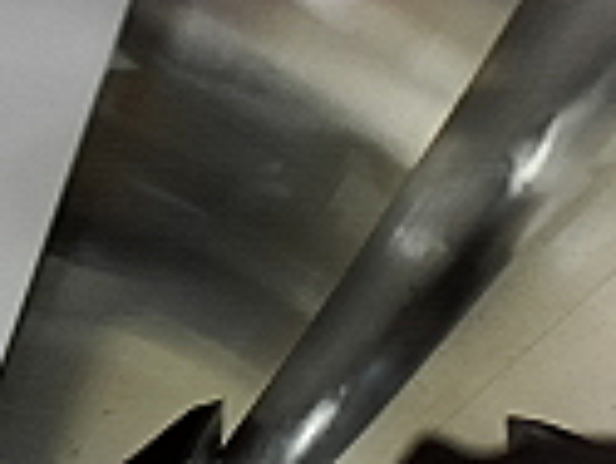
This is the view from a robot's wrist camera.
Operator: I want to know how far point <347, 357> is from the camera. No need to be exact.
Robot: Approx. 14cm.
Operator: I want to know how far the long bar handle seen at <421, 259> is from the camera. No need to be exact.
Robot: Approx. 13cm.
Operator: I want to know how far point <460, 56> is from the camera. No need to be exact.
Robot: Approx. 14cm.
